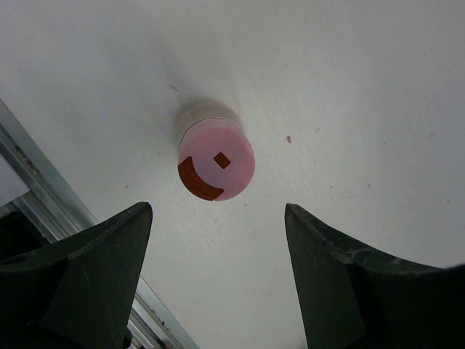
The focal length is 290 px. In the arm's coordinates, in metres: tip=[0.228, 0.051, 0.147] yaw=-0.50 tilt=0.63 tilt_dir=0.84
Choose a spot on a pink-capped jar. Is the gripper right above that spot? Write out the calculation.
Pink-capped jar: at (216, 161)
Spot straight below the gripper: (211, 193)
Error right in the image ≈ 0.004 m
Error up in the image ≈ 0.020 m
Image right, in the arm's axes = (cos(yaw), sin(yaw)) = (cos(-0.50), sin(-0.50)) = (0.878, -0.479)
Image up, in the arm's axes = (-sin(yaw), cos(yaw)) = (0.479, 0.878)
Move = error right * image right + error up * image up = 0.004 * (0.878, -0.479) + 0.020 * (0.479, 0.878) = (0.013, 0.016) m
Target = tip + move = (0.228, 0.051) + (0.013, 0.016) = (0.241, 0.067) m
Distance to move = sqrt(0.013^2 + 0.016^2) = 0.021 m
Lined up (within 0.02 m)? 0.021 >= 0.02, so no
